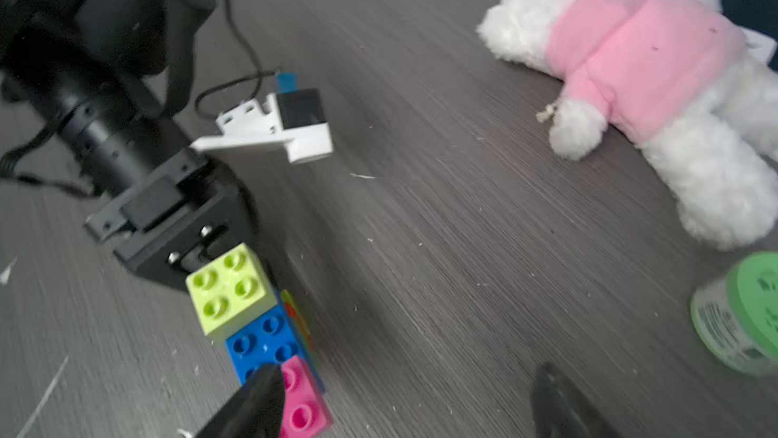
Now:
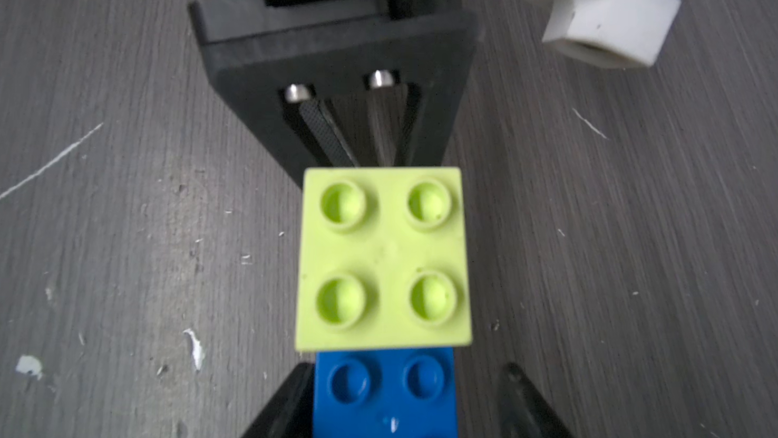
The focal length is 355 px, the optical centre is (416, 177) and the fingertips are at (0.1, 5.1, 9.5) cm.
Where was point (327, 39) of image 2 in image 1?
[175, 230]
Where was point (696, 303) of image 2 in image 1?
[451, 229]
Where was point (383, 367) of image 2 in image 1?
[254, 332]
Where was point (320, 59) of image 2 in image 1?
[176, 239]
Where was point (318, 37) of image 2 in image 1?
[171, 232]
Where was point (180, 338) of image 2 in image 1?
out of view
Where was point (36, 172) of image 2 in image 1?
[35, 412]
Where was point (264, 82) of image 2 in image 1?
[157, 261]
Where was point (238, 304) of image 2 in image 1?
[203, 396]
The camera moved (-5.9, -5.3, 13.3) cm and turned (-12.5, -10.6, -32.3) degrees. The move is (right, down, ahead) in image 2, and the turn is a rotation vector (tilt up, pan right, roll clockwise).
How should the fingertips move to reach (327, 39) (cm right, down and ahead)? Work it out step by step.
In image 1: (175, 230)
Lens distortion: small, but non-square pixels can throw off triangulation
Depth ≈ 8.4 cm
Right of the camera ≈ -2.1 cm
Down from the camera ≈ -3.0 cm
Offset = (right, down, depth) - fingertips = (-2.1, -3.0, 8.4) - (0.1, 5.1, 9.5) = (-2.2, -8.1, -1.1) cm
Would closing now pinch that exact spot? no
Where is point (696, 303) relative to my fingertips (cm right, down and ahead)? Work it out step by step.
In image 1: (451, 229)
Lens distortion: small
Without the rotation = (451, 229) rotated by (12.5, 10.6, 32.3) degrees = (502, 185)
Shift in x = 502 - 696 = -194 px
Pixels from centre = 502 - 416 = 86 px
Depth = (focal length × move right - pixels from centre × move ahead) / shift = (355 × (-5.9) - 86 × 13.3) / (-194) = (-2094.5 - 1143.8) / (-194) = -3238.3 / (-194) = 16.7 cm
Right of the camera ≈ 13.3 cm
Down from the camera ≈ 5.5 cm
Offset = (right, down, depth) - fingertips = (13.3, 5.5, 16.7) - (0.1, 5.1, 9.5) = (13.2, 0.4, 7.2) cm
Would closing now pinch that exact spot? no
